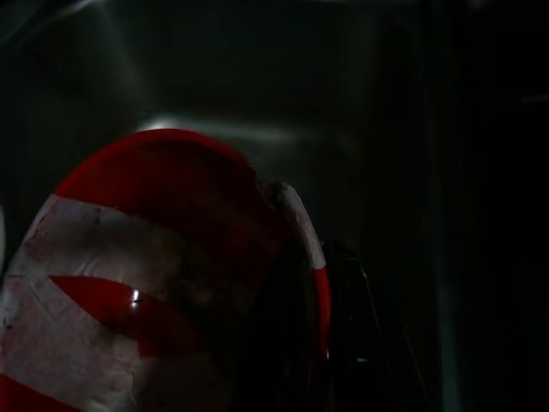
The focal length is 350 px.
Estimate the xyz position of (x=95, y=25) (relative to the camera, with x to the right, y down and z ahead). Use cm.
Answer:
(-18.7, -18.1, 35.3)

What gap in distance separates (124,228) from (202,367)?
0.206 ft

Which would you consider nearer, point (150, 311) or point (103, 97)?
point (150, 311)

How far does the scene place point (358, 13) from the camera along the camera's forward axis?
1.128 feet

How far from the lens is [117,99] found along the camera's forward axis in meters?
0.410

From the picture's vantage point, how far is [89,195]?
0.419 feet

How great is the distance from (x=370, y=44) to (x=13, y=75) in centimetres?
33.4

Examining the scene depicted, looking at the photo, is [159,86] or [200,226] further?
[159,86]

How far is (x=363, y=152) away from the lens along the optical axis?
0.445 meters

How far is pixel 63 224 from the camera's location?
0.128 m

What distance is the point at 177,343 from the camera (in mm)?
140

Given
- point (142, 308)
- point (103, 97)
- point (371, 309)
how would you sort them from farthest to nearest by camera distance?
point (103, 97), point (142, 308), point (371, 309)

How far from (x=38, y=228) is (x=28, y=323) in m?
0.033

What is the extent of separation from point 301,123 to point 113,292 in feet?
1.198

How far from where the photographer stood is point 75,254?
133 millimetres

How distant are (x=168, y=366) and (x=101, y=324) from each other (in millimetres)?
31

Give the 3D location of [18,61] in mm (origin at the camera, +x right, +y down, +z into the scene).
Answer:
(-230, -125, 306)

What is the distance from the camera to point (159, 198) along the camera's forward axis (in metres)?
0.136

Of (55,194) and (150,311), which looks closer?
(55,194)

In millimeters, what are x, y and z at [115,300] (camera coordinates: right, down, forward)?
(-67, 40, 142)

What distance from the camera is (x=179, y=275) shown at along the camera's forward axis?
14.7cm

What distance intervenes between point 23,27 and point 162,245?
298mm

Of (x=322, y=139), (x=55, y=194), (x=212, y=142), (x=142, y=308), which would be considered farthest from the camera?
(x=322, y=139)
